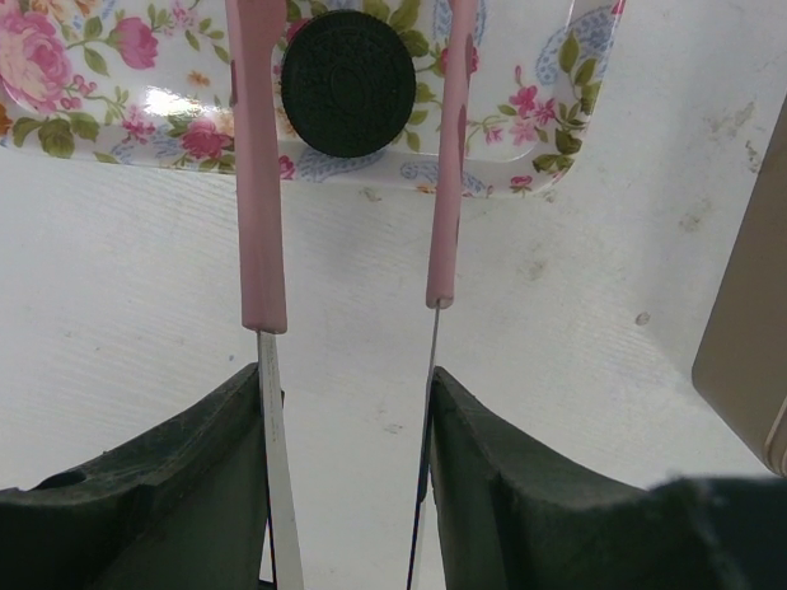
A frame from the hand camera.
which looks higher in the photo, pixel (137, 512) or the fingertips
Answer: the fingertips
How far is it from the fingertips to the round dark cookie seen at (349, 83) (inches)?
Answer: 3.8
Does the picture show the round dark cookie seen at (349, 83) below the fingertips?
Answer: no
